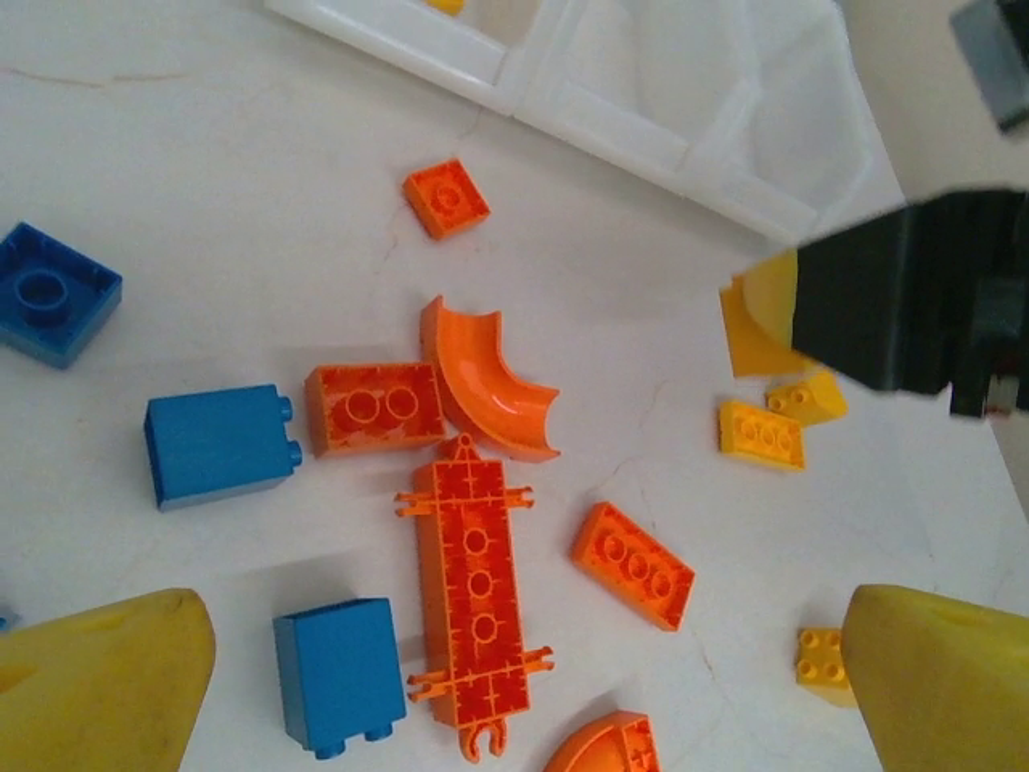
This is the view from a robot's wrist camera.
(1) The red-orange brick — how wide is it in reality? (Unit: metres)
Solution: 0.034 m
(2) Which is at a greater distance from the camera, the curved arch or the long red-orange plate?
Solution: the curved arch
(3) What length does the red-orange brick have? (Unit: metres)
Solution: 0.050 m
